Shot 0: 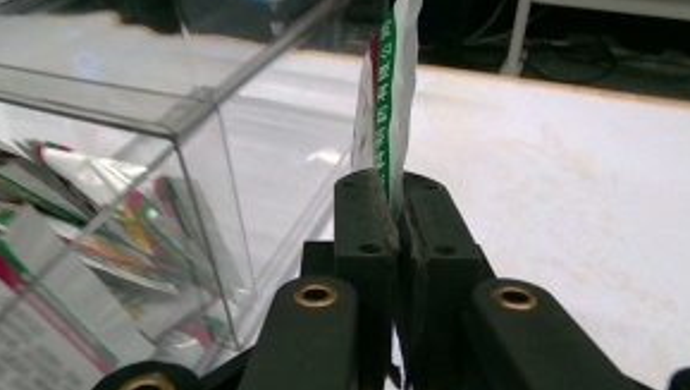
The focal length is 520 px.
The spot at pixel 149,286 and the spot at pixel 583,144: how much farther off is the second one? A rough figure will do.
The spot at pixel 583,144 is farther by 16 cm.
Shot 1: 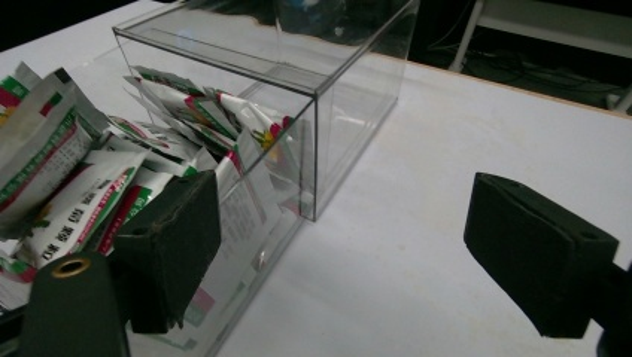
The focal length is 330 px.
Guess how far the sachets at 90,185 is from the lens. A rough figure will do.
Estimated at 16 cm.
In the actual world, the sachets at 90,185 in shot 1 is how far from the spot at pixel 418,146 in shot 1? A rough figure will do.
They're about 25 cm apart.
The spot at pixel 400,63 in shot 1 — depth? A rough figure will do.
Estimated at 30 cm.
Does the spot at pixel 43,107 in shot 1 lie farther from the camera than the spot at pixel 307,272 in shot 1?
no
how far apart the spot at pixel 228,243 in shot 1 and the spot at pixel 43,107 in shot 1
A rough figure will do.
~12 cm
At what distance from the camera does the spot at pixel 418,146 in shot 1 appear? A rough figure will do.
Its depth is about 30 cm.
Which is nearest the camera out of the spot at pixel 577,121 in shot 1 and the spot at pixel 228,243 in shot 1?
The closer one is the spot at pixel 228,243 in shot 1.
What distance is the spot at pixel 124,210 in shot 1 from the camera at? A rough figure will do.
Looks like 15 cm.
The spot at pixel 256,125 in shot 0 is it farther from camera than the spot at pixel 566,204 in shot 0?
no
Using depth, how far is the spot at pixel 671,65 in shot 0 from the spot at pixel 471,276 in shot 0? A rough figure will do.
That's roughly 210 cm.
